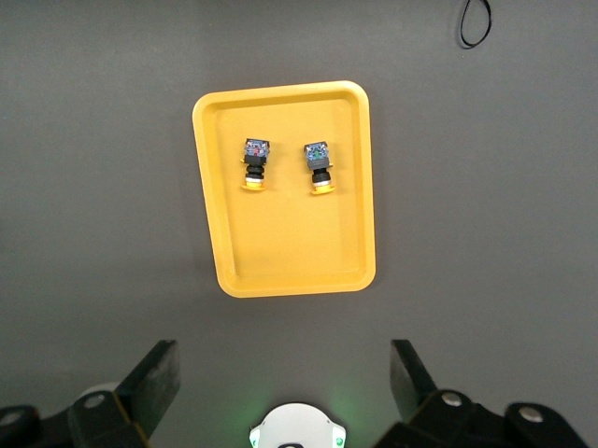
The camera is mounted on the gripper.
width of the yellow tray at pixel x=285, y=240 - 265 mm
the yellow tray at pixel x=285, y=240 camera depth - 618 mm
